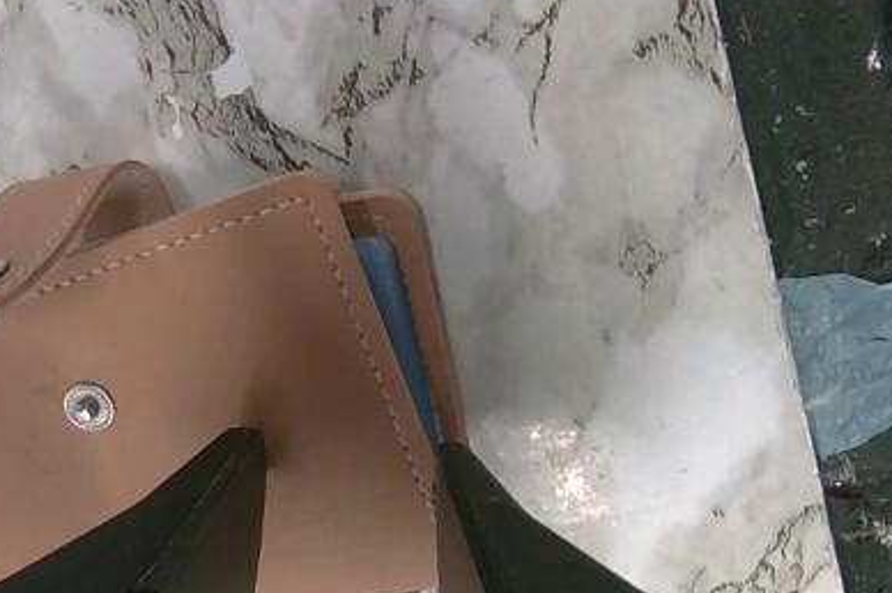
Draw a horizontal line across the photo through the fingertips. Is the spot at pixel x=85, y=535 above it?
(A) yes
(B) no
(B) no
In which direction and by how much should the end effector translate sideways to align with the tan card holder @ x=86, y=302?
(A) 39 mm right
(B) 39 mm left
(B) 39 mm left
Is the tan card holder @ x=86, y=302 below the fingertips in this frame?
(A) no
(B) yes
(A) no
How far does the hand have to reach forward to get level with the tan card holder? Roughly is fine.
14 mm
